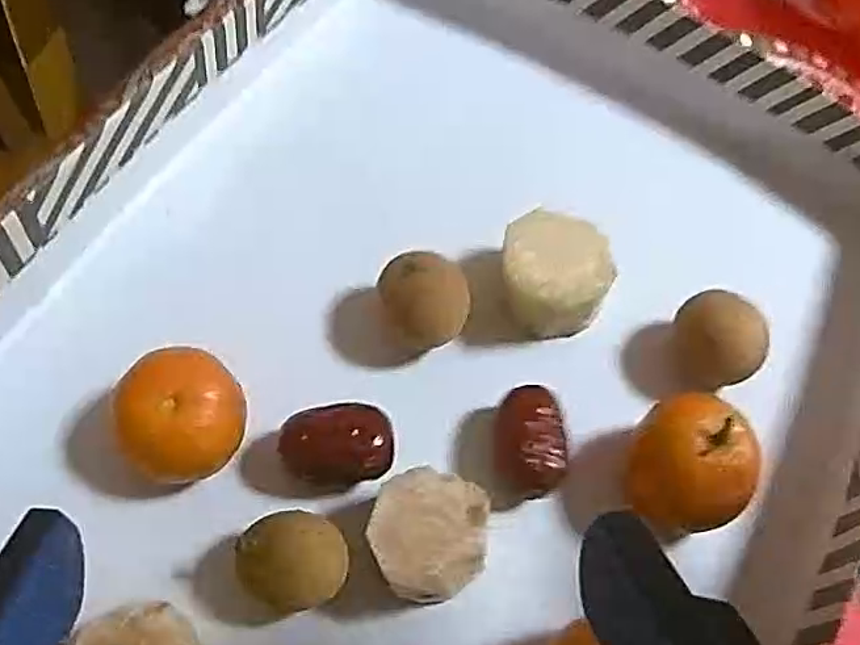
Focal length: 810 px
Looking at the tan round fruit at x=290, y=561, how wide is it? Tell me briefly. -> roughly 2.5 cm
